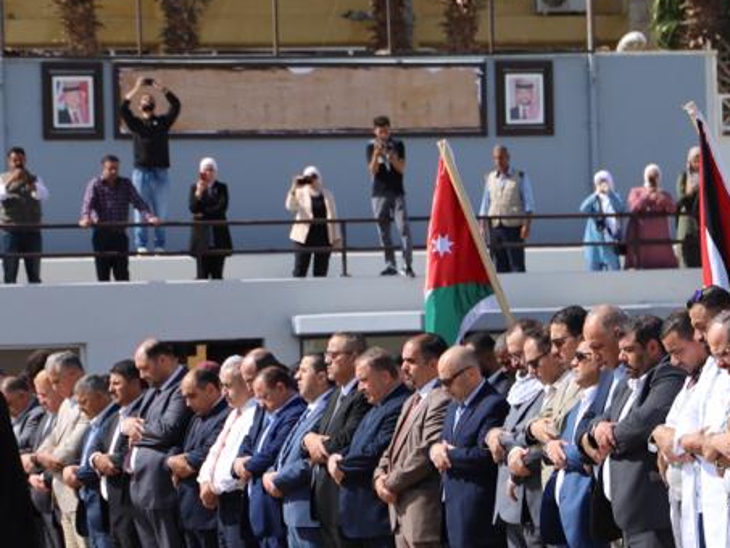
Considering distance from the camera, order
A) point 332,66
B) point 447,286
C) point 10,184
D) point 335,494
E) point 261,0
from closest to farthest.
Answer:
point 335,494
point 447,286
point 10,184
point 332,66
point 261,0

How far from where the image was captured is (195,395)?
17.4 m

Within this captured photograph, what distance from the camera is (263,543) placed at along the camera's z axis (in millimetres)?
16785

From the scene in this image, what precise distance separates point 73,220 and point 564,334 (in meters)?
25.5

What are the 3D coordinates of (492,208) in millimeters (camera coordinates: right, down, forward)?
(1575, -806, 32977)

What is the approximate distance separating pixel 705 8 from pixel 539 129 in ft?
37.0

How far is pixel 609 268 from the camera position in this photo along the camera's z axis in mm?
33489

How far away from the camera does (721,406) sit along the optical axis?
483 inches

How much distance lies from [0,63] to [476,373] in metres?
24.3

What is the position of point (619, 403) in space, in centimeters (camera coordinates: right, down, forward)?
(128, 65, 1337)

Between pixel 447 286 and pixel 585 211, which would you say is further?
pixel 585 211

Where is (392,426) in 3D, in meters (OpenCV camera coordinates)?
(0.16, 0.90, 15.65)

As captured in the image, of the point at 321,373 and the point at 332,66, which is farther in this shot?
the point at 332,66

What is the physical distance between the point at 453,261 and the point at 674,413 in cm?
649

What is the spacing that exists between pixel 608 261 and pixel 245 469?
57.1 ft

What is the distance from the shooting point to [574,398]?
45.5 feet

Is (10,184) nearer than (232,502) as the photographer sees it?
No

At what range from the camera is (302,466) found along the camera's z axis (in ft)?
52.8

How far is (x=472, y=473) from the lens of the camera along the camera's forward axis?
48.4 ft

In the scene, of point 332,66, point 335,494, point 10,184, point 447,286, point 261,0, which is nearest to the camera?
point 335,494

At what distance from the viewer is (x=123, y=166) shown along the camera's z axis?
1531 inches

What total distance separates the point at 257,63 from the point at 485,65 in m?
3.46

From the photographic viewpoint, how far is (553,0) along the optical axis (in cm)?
5337
